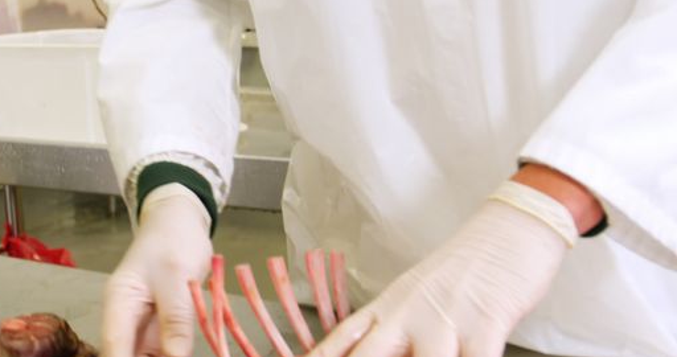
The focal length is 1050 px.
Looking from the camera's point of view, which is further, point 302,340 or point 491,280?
point 302,340

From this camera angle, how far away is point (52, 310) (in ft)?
4.47

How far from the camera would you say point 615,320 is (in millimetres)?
1151

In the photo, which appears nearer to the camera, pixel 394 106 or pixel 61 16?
pixel 394 106

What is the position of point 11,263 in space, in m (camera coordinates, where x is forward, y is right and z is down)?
(1.55, -0.50, 0.13)

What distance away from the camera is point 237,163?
1.90m

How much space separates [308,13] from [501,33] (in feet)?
0.70

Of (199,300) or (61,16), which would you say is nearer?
(199,300)

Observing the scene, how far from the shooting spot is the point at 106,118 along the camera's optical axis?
4.10 feet

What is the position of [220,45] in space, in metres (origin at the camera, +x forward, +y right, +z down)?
(1.32, -0.15, -0.17)

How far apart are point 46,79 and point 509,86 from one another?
49.4 inches

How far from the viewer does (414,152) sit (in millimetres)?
1177

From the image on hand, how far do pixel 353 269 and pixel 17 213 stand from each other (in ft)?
5.99

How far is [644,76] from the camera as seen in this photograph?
2.98 ft

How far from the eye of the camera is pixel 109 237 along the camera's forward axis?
4.50 meters

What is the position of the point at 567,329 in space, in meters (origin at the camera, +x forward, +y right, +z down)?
(1.18, 0.25, 0.17)

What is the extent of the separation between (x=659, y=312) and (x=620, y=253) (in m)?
0.09

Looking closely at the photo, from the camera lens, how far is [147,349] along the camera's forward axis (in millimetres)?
1053

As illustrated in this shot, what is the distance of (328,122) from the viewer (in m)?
1.21

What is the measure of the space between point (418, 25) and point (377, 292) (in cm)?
33

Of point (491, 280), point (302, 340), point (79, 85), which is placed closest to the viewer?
point (491, 280)

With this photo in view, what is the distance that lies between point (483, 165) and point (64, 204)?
4299 millimetres

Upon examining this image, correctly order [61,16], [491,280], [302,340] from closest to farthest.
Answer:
[491,280] → [302,340] → [61,16]
